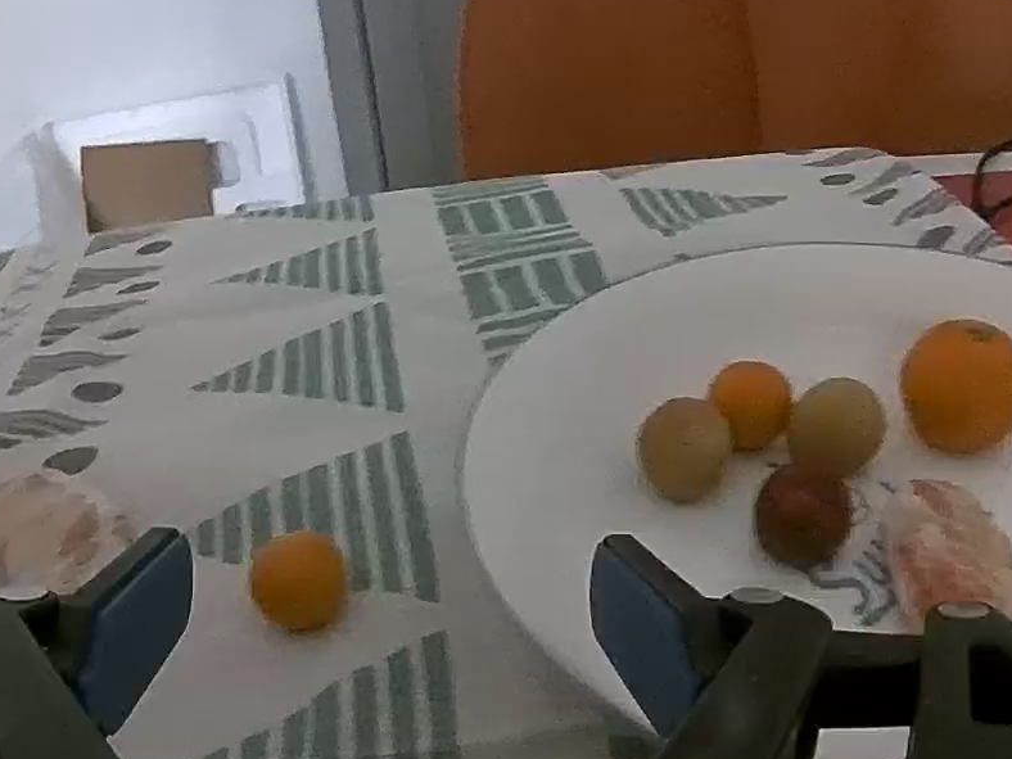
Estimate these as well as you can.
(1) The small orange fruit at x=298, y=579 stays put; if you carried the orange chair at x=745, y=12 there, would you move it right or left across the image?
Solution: Left
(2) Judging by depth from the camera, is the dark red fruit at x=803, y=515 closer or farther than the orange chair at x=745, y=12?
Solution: Closer
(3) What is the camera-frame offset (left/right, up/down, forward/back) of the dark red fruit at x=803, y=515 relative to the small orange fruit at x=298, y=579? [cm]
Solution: 11.9 cm to the right, 1.7 cm up, 1.9 cm back
